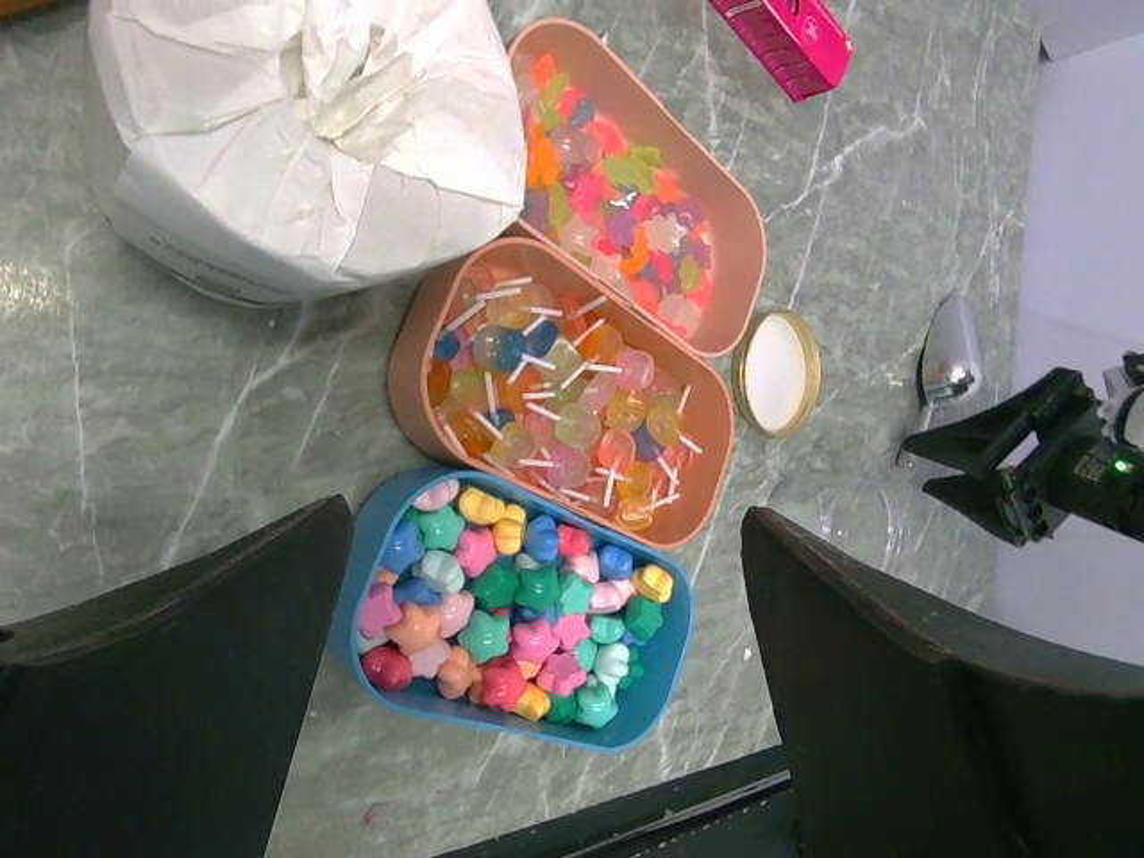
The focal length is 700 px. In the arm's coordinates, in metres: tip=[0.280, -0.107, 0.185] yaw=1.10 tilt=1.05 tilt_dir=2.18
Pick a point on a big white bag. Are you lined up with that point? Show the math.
Big white bag: at (292, 151)
Going straight down, the gripper lands at: (285, 472)
Offset right in the image ≈ -0.033 m
Offset up in the image ≈ 0.089 m
Image right, in the arm's axes = (cos(yaw), sin(yaw)) = (cos(1.10), sin(1.10)) = (0.454, 0.891)
Image up, in the arm's axes = (-sin(yaw), cos(yaw)) = (-0.891, 0.454)
Move = offset right × image right + offset up × image up = -0.033 × (0.454, 0.891) + 0.089 × (-0.891, 0.454) = (-0.094, 0.011) m
Goal = tip + move = (0.280, -0.107) + (-0.094, 0.011) = (0.186, -0.096) m
Length of the move = √((-0.094)² + 0.011²) = 0.095 m
Lined up (within 0.02 m)? 0.095 ≥ 0.02, so no
